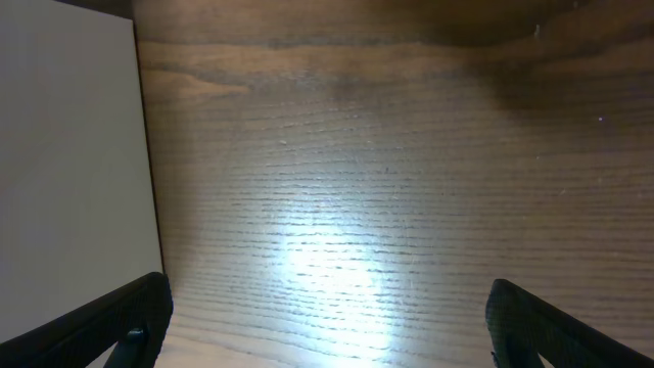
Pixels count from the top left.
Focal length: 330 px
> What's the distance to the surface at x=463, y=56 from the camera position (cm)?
15.3cm
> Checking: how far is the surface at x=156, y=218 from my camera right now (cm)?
21.6cm
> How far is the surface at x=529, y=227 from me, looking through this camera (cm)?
16.6cm
